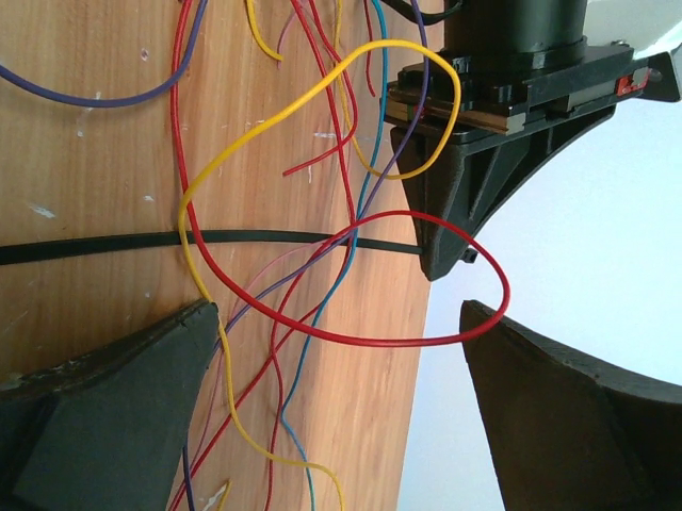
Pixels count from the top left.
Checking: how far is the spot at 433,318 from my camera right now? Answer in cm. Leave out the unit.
55.6
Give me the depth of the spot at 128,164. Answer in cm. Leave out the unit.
11.5
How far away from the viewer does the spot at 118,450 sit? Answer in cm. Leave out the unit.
8.7
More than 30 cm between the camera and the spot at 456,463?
yes
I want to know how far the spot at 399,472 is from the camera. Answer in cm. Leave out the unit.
54.6
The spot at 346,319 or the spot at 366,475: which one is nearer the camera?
spot at 346,319
